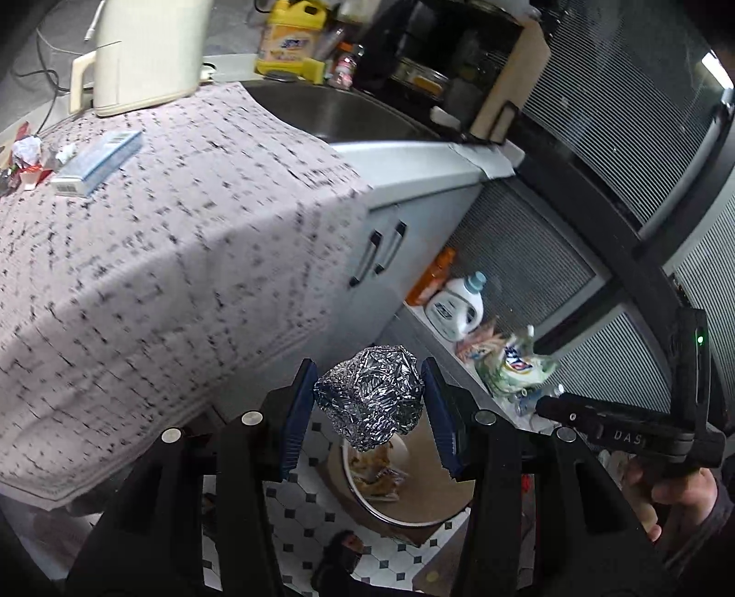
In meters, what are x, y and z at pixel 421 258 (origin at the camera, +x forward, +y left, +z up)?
(0.679, -0.131, 0.088)

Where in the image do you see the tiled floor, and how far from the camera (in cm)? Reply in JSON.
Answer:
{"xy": [294, 509], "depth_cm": 74.7}

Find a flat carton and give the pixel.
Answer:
[96, 162]

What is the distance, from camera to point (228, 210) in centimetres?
19.8

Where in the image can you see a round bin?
(390, 517)

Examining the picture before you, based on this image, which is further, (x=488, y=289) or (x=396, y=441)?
(x=488, y=289)

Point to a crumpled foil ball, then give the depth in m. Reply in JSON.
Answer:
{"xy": [370, 399], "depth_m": 0.105}

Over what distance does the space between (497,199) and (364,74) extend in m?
0.49

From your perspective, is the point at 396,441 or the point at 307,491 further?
the point at 307,491

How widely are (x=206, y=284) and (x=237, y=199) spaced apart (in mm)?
74

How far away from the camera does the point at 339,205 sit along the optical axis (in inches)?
10.36

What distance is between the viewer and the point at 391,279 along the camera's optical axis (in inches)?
25.21

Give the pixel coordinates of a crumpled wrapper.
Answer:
[28,151]

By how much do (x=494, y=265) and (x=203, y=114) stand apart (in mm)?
821

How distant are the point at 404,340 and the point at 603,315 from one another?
69.9 cm

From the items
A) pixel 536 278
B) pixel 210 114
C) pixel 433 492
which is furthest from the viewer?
pixel 536 278

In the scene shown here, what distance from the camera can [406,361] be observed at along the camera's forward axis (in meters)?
0.11

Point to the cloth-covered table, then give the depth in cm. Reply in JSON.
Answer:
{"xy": [151, 256], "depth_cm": 15.1}

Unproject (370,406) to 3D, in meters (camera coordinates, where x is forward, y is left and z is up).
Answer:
(0.105, -0.001, -0.044)

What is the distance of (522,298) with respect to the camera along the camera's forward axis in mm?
776

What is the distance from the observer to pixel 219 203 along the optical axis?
199mm

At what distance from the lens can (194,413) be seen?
13.15 inches

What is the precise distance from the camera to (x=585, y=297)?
625mm
